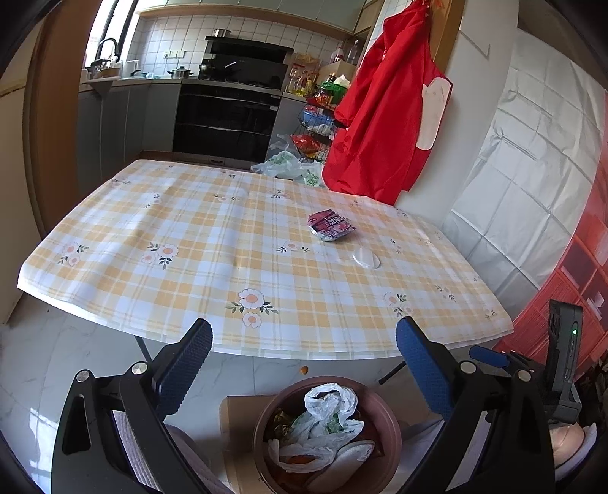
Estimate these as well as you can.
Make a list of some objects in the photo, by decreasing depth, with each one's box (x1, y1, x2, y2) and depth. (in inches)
1. black oven: [173, 80, 280, 169]; 68.8 in
2. metal cooking pot: [168, 66, 192, 79]; 61.6 in
3. red snack bag: [291, 134, 321, 154]; 57.7 in
4. white plastic bag: [251, 150, 324, 187]; 53.0 in
5. cardboard box: [317, 61, 356, 84]; 51.7 in
6. red apron: [323, 0, 451, 205]; 24.1 in
7. purple snack package: [308, 209, 356, 241]; 20.9 in
8. white plastic lid: [353, 247, 380, 269]; 19.7 in
9. white plastic bag: [268, 383, 364, 473]; 12.4 in

